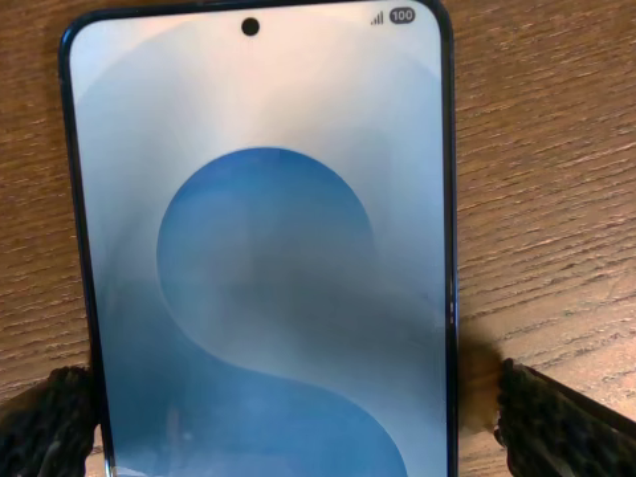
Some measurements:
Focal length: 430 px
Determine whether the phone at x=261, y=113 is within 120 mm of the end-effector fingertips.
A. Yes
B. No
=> A
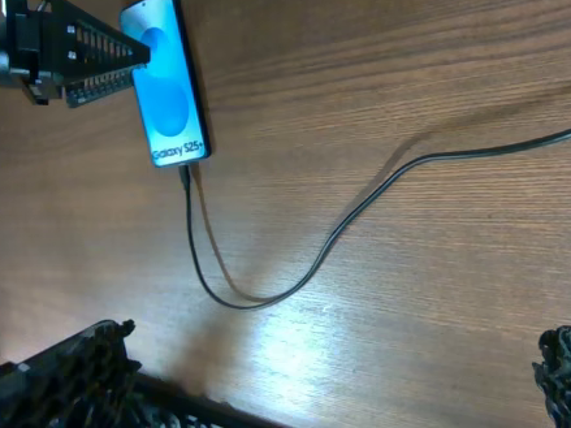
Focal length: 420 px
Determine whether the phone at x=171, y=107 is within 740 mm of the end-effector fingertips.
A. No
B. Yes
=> B
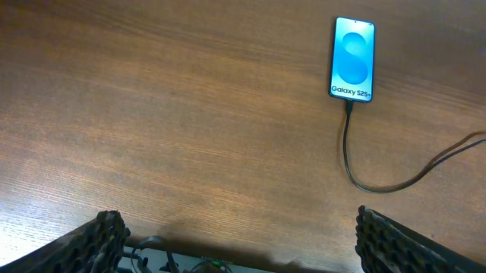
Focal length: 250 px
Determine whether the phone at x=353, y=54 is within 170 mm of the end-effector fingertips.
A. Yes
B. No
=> B
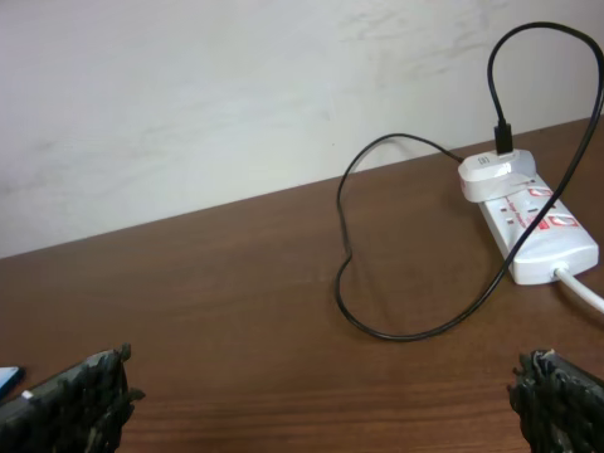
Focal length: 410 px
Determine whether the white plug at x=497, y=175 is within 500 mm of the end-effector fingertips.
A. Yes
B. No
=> A
